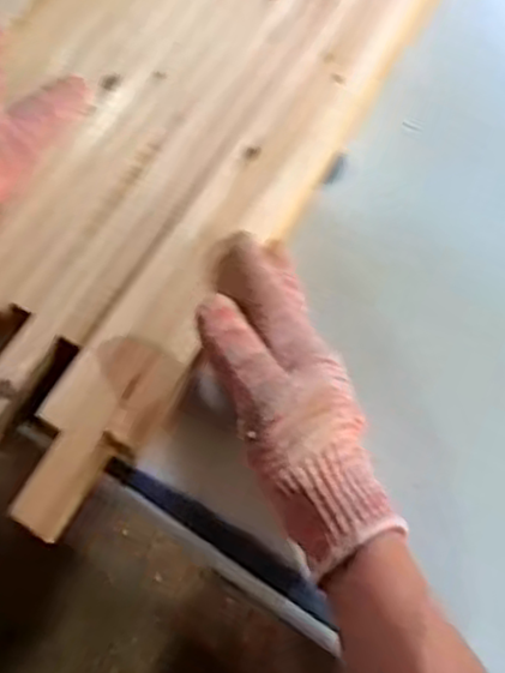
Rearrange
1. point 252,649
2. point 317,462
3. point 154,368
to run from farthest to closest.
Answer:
point 252,649
point 154,368
point 317,462

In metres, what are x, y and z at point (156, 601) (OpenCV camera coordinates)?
(-0.158, 0.418, 1.411)

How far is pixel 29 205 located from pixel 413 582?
1.027 ft

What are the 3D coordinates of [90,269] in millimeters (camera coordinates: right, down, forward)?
(-101, -43, 498)

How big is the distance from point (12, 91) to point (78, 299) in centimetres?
15.5

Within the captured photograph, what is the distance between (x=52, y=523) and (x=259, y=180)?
0.781ft

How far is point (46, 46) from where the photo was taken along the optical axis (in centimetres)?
54.9

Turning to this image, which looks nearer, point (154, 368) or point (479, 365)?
point (154, 368)

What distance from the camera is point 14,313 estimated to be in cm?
49.8

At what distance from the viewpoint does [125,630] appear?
4.436 feet

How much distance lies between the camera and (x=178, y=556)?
142.0 centimetres

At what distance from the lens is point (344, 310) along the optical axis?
0.584 metres

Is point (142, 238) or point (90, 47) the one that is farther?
point (90, 47)

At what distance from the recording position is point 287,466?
414mm

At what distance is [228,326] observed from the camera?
42.9 cm

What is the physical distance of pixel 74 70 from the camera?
54.2 cm

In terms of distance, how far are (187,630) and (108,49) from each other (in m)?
1.080

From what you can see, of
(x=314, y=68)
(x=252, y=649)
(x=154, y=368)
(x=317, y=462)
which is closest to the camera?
(x=317, y=462)

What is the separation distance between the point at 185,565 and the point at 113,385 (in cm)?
99.8

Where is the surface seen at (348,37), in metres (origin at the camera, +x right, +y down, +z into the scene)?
(0.070, -0.218, 0.558)

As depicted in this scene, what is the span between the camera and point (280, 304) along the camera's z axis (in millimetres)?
464

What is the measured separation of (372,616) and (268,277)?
7.25 inches

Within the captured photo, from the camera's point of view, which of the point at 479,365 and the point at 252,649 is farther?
the point at 252,649
